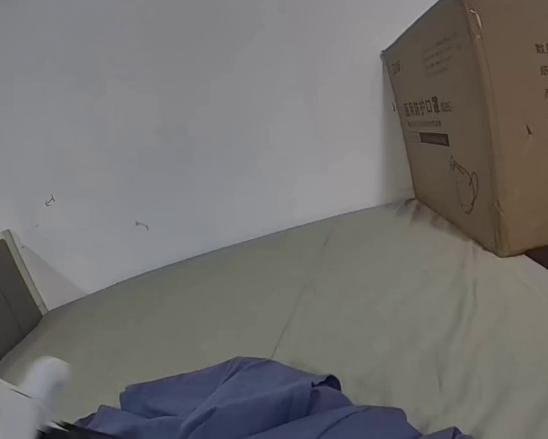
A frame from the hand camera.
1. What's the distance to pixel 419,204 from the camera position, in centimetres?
About 106.9 centimetres from the camera.
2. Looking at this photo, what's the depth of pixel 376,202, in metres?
It's about 1.200 metres away.
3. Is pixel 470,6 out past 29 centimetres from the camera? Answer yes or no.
Yes.
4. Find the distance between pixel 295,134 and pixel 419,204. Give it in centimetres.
45.1 centimetres or so.
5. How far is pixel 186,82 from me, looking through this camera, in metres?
1.145 metres from the camera.
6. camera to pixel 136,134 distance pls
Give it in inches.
That's 46.7 inches.
